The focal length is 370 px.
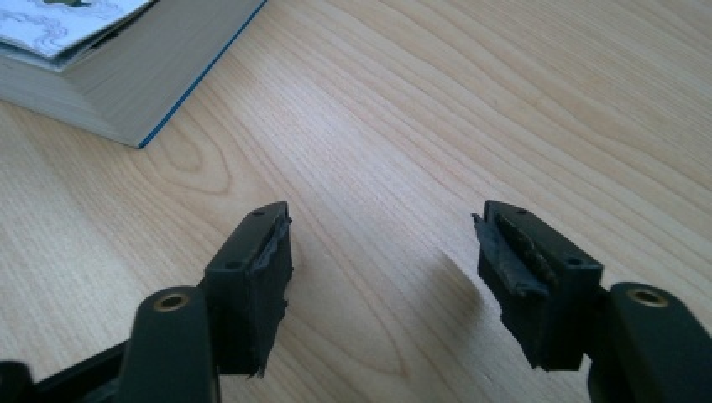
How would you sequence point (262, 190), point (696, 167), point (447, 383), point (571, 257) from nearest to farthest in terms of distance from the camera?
point (571, 257), point (447, 383), point (262, 190), point (696, 167)

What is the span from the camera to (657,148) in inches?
5.69

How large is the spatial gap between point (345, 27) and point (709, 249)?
0.532 ft

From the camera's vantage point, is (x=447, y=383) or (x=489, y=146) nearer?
(x=447, y=383)

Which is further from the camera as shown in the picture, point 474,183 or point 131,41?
point 474,183

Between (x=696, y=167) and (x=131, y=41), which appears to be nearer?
(x=131, y=41)

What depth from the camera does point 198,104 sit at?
0.134 metres

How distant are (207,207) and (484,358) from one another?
0.308 feet

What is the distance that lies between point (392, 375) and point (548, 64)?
14.8 centimetres

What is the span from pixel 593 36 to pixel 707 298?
12.6 centimetres

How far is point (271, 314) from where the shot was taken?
0.251ft

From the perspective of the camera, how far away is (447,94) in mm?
148

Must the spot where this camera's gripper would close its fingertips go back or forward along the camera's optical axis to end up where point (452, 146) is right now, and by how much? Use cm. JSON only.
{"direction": "forward", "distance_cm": 2.3}

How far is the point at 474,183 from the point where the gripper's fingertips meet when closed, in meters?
0.040

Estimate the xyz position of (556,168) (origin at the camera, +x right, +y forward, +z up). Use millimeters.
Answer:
(75, 135, 13)

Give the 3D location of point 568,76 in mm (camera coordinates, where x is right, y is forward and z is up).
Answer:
(95, 160, 56)

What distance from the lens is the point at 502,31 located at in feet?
0.561

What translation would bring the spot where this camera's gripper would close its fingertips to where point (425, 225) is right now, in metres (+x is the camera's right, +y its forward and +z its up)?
(0.014, 0.007, 0.001)

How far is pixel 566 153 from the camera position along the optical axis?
139 mm

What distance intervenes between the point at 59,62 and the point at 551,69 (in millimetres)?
178

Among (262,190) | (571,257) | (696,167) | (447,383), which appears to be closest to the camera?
(571,257)

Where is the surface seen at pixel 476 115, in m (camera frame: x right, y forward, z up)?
(0.048, 0.144, 0.035)

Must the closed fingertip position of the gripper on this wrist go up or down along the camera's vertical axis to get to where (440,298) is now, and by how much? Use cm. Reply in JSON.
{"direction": "down", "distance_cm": 2.0}

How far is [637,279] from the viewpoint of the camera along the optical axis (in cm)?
11.7

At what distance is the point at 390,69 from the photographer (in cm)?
15.2

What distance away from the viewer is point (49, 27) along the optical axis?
93mm

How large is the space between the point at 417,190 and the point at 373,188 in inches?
0.59
